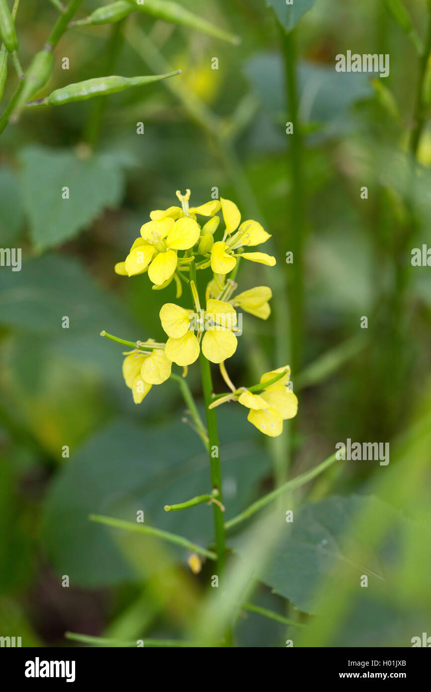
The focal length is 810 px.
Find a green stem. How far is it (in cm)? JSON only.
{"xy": [296, 197], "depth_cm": 23.5}
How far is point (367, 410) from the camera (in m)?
0.270
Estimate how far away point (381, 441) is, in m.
0.265
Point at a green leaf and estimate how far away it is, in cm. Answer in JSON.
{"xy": [146, 488], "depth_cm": 24.0}
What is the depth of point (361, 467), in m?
0.256
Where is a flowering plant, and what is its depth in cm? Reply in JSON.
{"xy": [204, 325], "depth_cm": 14.7}
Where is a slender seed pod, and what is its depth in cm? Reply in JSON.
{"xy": [97, 88], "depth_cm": 15.8}
